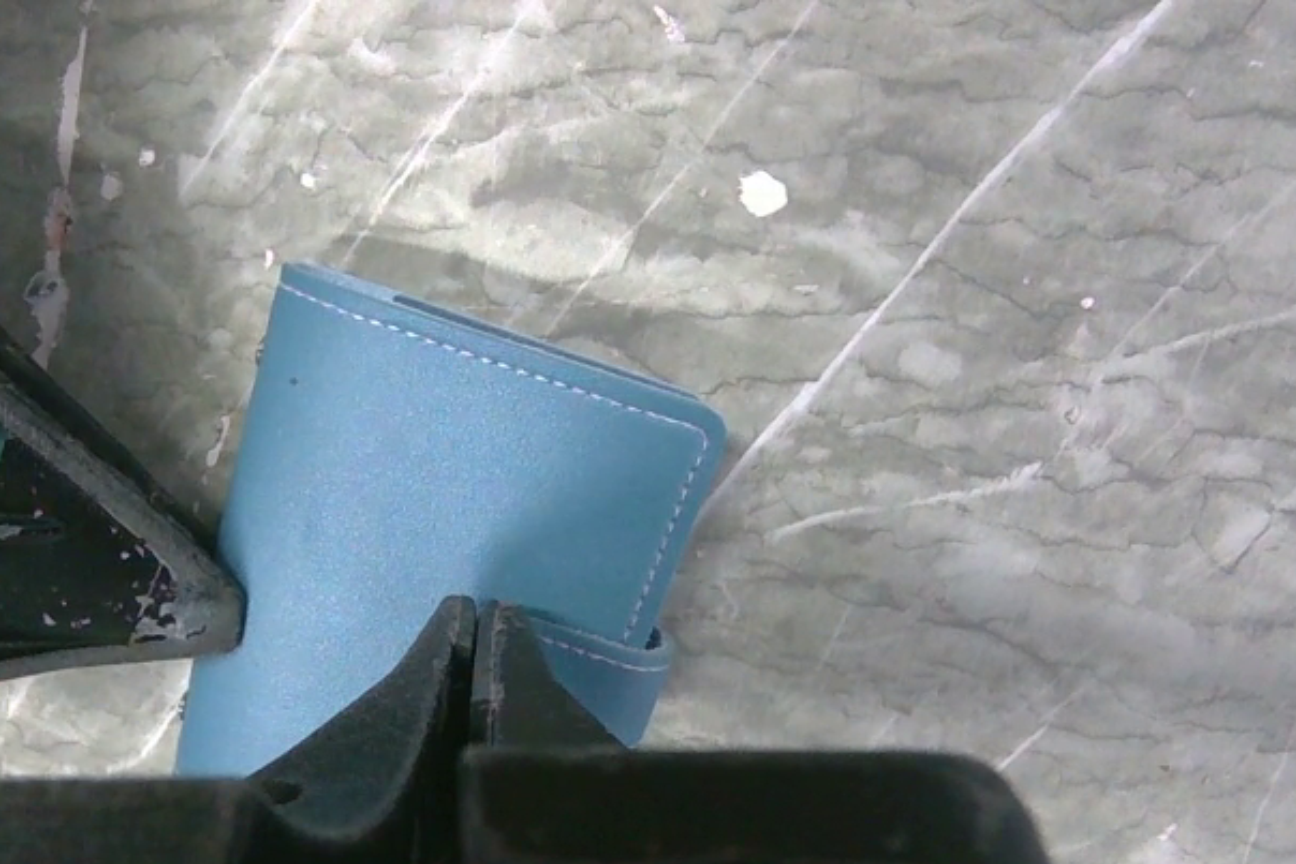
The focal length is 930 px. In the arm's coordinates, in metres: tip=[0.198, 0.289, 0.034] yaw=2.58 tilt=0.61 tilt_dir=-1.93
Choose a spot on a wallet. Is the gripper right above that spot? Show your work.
Wallet: at (468, 466)
Going straight down, the gripper lands at: (495, 605)
Offset right in the picture ≈ -0.005 m
Offset up in the picture ≈ 0.024 m
Picture right, in the arm's axes = (cos(yaw), sin(yaw)) = (cos(2.58), sin(2.58)) = (-0.846, 0.533)
Picture up, in the arm's axes = (-sin(yaw), cos(yaw)) = (-0.533, -0.846)
Move = offset right × picture right + offset up × picture up = -0.005 × (-0.846, 0.533) + 0.024 × (-0.533, -0.846) = (-0.009, -0.023) m
Target = tip + move = (0.198, 0.289) + (-0.009, -0.023) = (0.189, 0.266) m
Length of the move = √((-0.009)² + (-0.023)²) = 0.025 m
Lined up (within 0.02 m)? 0.025 ≥ 0.02, so no
